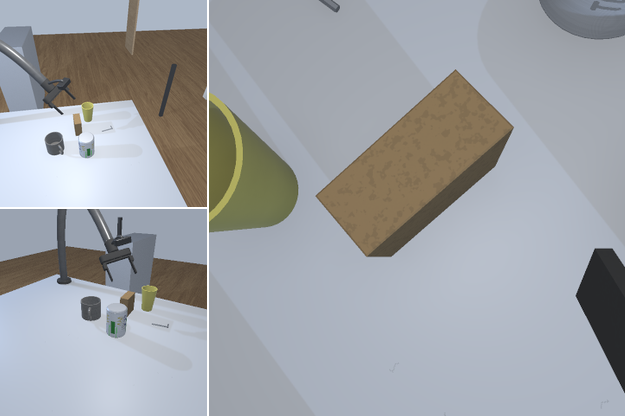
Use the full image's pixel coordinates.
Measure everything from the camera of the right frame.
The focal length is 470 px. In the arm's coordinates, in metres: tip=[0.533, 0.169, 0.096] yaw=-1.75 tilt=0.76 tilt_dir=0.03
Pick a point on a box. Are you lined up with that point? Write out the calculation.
Box: at (417, 167)
Going straight down, the gripper lands at: (423, 263)
Offset right in the image ≈ 0.004 m
Offset up in the image ≈ 0.041 m
Image right, in the arm's axes = (cos(yaw), sin(yaw)) = (cos(-1.75), sin(-1.75)) = (-0.178, -0.984)
Image up, in the arm's axes = (-sin(yaw), cos(yaw)) = (0.984, -0.178)
Move = offset right × image right + offset up × image up = 0.004 × (-0.178, -0.984) + 0.041 × (0.984, -0.178) = (0.040, -0.011) m
Target = tip + move = (0.533, 0.169) + (0.040, -0.011) = (0.573, 0.158) m
Length of the move = √(0.040² + (-0.011)²) = 0.041 m
Lined up (within 0.02 m)? 0.041 ≥ 0.02, so no
